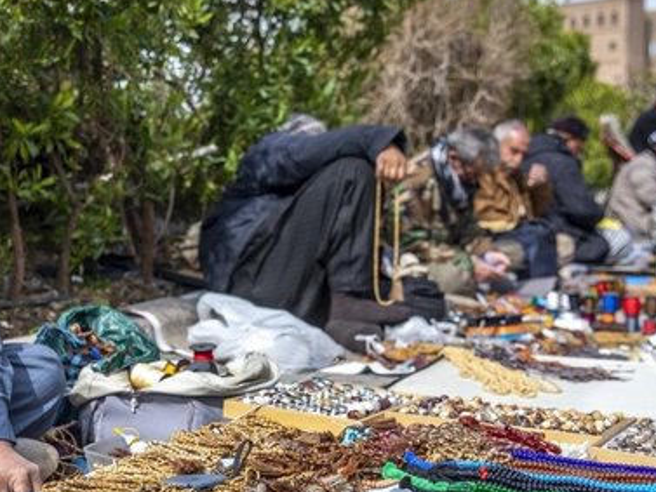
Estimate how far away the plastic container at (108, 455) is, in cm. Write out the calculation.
Edge pixels: (85, 459), (127, 445)
Physical size ≈ 15.3 cm
Size in pixels = sqrt((127 - 85)^2 + (459 - 445)^2) = 44 px
Focal length ≈ 1140 px
Depth = focal length * physical size / size in pixels = 1140 * 15.3 / 44 = 396.4 cm
